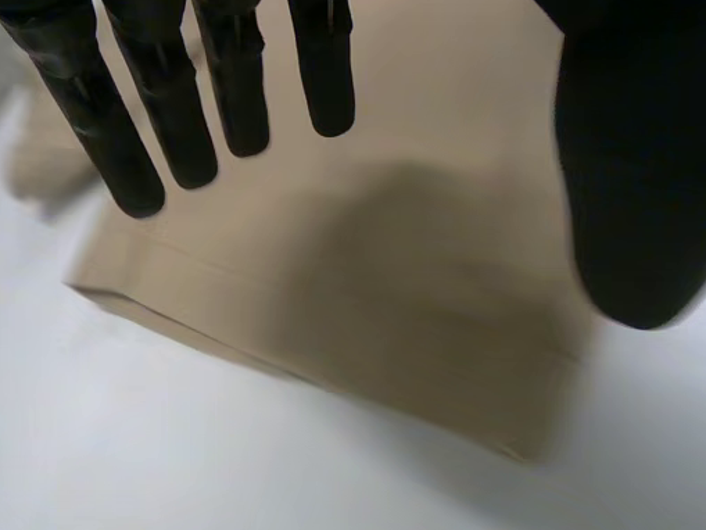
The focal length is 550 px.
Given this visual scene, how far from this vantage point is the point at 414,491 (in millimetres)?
172

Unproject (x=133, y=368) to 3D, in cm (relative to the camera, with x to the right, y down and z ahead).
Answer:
(-11.3, 5.3, 27.2)

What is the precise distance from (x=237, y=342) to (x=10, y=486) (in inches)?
6.65

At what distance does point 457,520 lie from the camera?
16.2 centimetres

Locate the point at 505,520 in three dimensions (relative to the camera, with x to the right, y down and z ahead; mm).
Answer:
(44, 74, 156)

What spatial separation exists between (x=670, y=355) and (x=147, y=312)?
9.26 inches

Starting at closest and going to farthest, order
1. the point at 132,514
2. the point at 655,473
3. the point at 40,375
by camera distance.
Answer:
1. the point at 655,473
2. the point at 132,514
3. the point at 40,375

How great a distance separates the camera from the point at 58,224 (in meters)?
0.404

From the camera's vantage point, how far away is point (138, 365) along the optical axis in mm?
271

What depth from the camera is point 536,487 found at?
15.6cm

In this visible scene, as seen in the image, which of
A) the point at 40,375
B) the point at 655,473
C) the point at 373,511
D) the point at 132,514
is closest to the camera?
the point at 655,473

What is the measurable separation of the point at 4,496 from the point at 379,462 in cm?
22.9

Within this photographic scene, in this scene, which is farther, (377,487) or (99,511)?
(99,511)

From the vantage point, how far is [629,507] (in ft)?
0.471

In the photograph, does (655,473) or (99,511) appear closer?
(655,473)

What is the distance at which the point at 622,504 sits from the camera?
145 millimetres

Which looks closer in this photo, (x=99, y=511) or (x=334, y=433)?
(x=334, y=433)

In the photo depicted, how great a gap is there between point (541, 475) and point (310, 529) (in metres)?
0.080

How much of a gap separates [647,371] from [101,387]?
251 millimetres

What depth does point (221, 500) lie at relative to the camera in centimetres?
20.6

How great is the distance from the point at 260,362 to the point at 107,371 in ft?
0.354

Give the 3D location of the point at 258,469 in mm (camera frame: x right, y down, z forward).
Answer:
(-36, 79, 204)

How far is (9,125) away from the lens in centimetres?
61.6
